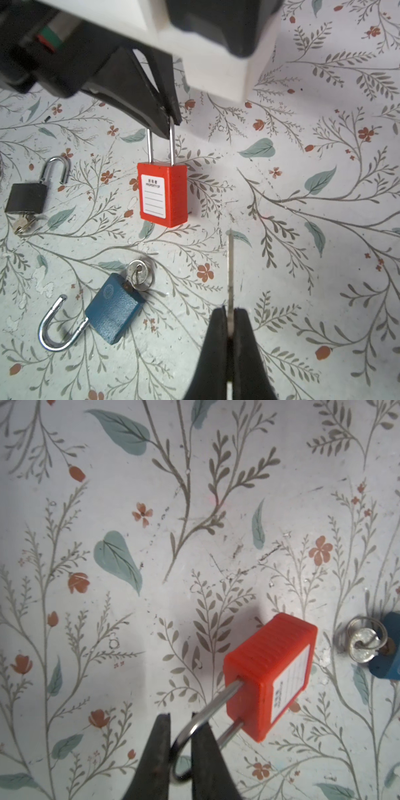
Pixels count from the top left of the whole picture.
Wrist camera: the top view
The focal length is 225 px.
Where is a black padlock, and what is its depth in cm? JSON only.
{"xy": [25, 197], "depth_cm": 21.9}
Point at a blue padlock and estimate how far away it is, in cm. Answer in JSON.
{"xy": [113, 317], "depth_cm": 17.3}
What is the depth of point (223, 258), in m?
0.189
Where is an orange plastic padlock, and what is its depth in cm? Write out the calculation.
Position in the image: (163, 196)
Edges: (138, 175), (187, 172)
Apparent span = √((187 - 138)² + (175 - 172)²) = 49 px
Physical span ≈ 4.0 cm
Depth = focal length · physical span / apparent span = 225 · 4.0 / 49 = 18.4 cm
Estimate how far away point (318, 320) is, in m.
0.167
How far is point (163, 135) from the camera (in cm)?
17.4
